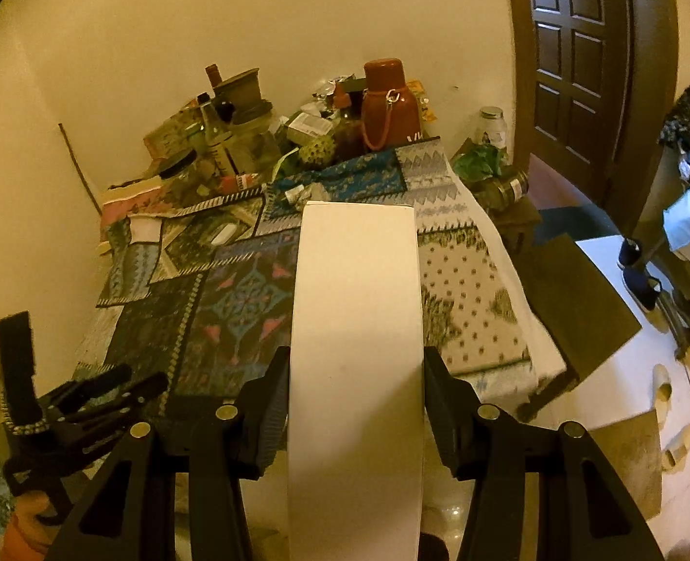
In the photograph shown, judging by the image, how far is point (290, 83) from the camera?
2.176 feet

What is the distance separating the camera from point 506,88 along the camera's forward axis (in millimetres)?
639

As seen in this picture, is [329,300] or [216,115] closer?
[329,300]

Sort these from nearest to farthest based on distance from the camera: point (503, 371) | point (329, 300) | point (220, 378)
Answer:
point (329, 300), point (503, 371), point (220, 378)

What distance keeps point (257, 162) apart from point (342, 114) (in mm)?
189

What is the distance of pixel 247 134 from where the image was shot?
0.497 m

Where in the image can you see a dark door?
[580,56]

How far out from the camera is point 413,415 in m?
0.105

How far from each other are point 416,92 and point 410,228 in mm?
713

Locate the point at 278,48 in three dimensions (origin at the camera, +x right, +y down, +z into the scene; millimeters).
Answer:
(-176, -591, 583)

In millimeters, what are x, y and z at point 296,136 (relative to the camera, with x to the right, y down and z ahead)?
(-107, -311, 589)

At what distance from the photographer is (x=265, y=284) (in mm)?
402

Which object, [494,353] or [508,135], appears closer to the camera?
[494,353]

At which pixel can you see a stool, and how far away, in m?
(580, 309), 0.513 m

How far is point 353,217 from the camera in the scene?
0.462ft

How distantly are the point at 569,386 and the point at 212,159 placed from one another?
3.061 ft

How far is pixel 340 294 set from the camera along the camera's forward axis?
0.411 ft

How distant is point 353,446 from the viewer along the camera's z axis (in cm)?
10.1

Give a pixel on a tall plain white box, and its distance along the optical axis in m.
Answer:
(354, 299), 0.124 m

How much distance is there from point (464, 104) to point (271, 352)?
808 mm
